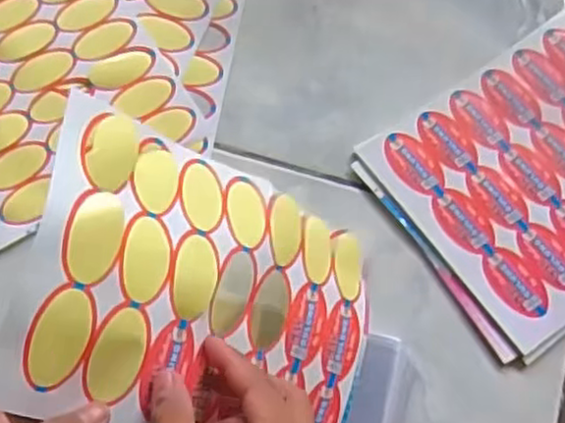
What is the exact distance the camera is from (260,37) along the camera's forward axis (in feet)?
1.81

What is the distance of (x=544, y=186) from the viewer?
0.51 metres

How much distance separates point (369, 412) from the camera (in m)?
0.45

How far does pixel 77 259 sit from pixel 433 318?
0.25 meters

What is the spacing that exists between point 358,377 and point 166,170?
0.18m

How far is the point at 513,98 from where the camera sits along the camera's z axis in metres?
0.53

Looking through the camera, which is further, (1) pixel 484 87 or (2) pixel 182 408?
(1) pixel 484 87

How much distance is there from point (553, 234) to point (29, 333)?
35.1 centimetres

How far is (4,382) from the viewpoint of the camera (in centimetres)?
31.6

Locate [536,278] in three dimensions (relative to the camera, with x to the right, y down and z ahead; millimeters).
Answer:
(168, 44, 485)

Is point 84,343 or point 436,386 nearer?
point 84,343

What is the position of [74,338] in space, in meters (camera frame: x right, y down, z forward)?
(-0.099, 0.060, 0.330)

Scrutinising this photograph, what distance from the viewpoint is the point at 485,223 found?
1.625ft

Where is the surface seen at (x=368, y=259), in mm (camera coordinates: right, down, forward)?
(58, 33, 489)

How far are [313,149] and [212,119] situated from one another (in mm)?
78

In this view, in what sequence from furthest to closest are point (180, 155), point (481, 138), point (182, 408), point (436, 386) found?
point (481, 138) → point (436, 386) → point (180, 155) → point (182, 408)

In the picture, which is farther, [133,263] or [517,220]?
[517,220]

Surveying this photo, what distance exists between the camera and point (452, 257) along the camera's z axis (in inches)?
19.25

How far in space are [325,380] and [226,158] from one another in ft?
0.57

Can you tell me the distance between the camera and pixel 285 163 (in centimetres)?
51.6

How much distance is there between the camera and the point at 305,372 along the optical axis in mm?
424

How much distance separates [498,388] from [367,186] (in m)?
0.16

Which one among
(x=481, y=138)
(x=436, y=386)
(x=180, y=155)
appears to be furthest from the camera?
(x=481, y=138)
